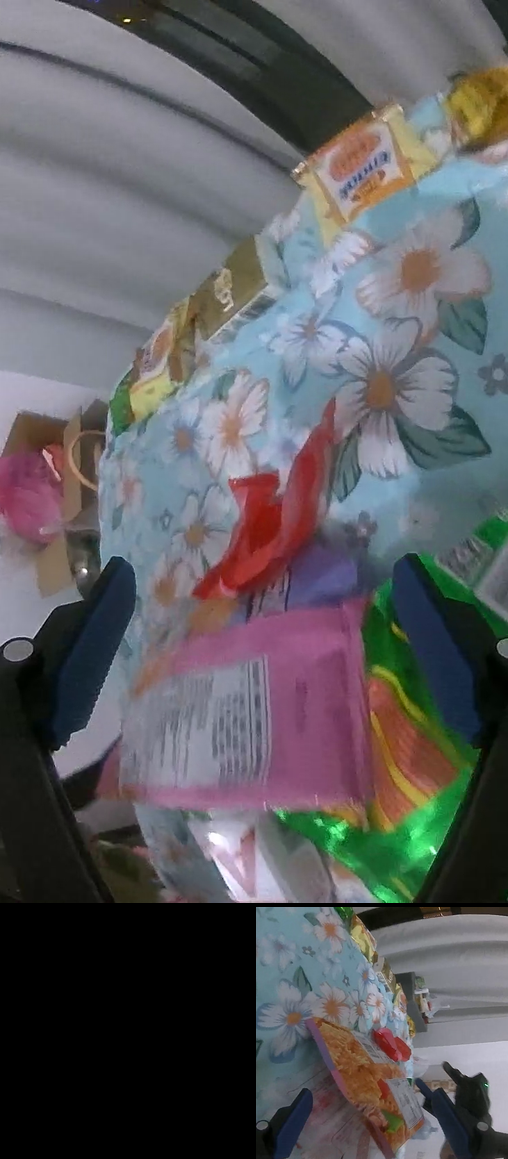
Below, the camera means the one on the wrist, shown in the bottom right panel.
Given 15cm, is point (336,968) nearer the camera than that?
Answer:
no
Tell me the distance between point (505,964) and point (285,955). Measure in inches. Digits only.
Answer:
50
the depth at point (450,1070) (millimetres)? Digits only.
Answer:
377
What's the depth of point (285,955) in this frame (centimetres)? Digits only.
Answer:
13
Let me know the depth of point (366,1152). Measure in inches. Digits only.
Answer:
6
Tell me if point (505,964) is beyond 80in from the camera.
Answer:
no
